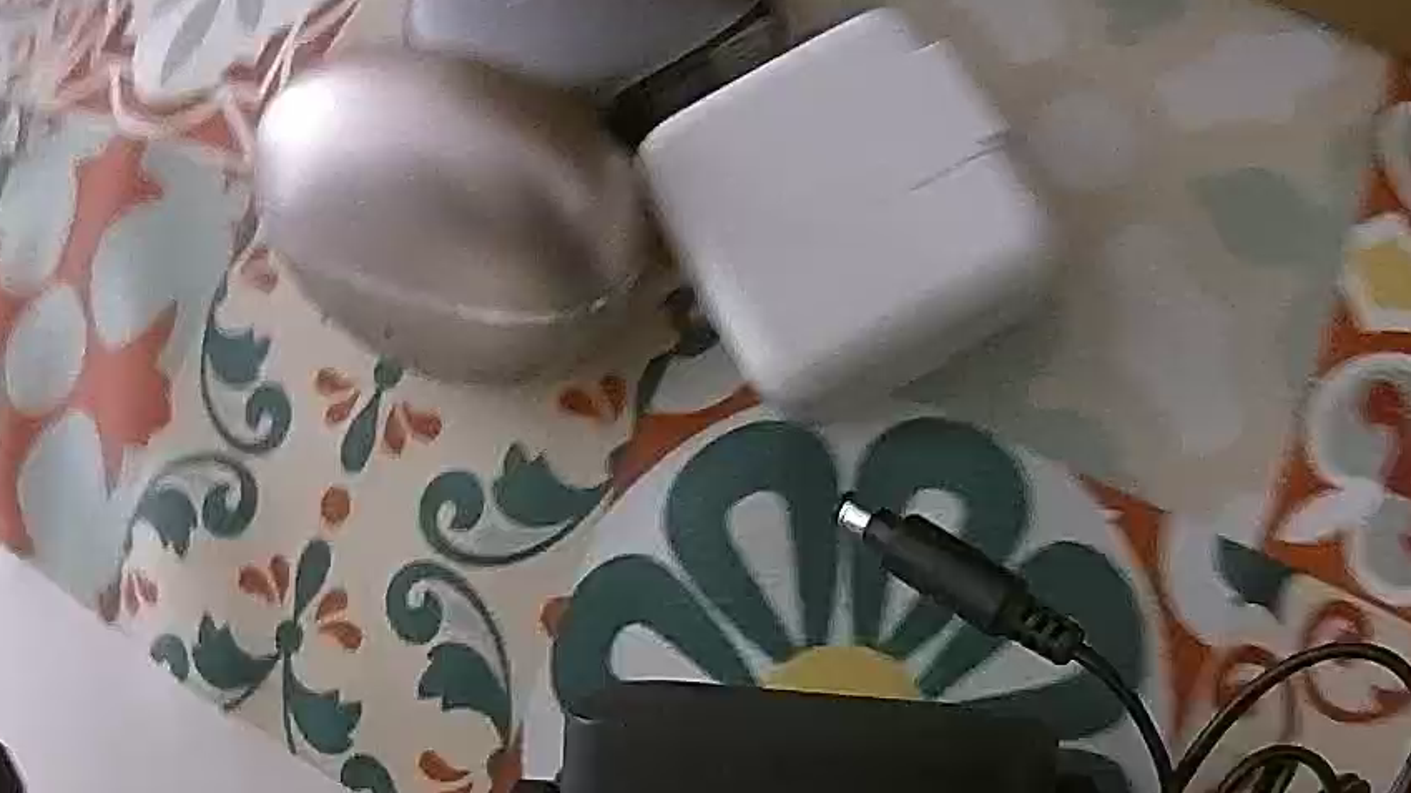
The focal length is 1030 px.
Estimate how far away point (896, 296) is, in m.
0.119
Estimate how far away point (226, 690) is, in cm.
15.8
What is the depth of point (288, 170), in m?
0.119
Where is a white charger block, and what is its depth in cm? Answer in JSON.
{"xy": [855, 225], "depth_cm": 11.9}
